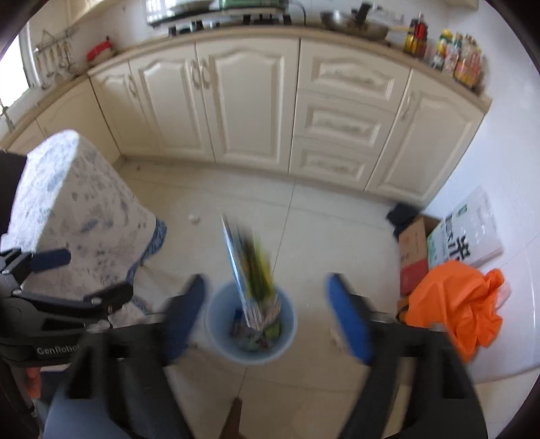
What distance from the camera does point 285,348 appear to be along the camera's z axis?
0.425 m

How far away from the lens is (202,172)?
3.712 ft

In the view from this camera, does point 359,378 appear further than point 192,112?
No

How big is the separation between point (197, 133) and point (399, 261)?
3.760 feet

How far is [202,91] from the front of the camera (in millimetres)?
722

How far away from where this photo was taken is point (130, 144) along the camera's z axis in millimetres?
1072

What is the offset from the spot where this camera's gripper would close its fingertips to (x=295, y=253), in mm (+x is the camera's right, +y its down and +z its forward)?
(127, 96, 726)

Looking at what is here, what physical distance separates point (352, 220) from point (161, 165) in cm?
116.3

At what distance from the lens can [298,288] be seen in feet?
2.518

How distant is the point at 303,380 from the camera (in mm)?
564

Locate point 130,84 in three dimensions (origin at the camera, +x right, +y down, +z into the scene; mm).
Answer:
(-671, -682, 707)

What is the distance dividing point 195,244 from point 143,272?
0.275 meters

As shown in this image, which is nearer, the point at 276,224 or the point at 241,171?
the point at 276,224

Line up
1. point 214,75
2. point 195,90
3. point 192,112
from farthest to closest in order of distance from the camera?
1. point 192,112
2. point 195,90
3. point 214,75

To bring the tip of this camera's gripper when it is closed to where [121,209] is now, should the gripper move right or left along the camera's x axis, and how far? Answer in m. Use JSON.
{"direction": "left", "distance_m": 0.228}

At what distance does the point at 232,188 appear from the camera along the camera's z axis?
3.475 ft

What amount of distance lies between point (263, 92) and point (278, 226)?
1.879 feet

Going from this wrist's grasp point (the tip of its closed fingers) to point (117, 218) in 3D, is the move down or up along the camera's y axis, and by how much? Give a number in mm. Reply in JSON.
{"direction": "up", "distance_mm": 40}

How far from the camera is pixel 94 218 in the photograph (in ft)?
0.702

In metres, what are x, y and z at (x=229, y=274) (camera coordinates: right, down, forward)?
(-0.142, 0.211, 0.798)

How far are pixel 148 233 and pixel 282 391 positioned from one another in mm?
661

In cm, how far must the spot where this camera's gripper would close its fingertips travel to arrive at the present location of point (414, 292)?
57.2

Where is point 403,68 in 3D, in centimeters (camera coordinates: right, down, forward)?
(46.1, -51.1, 43.2)

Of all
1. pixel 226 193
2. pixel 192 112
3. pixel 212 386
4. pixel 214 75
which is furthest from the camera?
pixel 226 193

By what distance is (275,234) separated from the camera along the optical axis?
2.976 ft

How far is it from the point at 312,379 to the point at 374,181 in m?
0.889
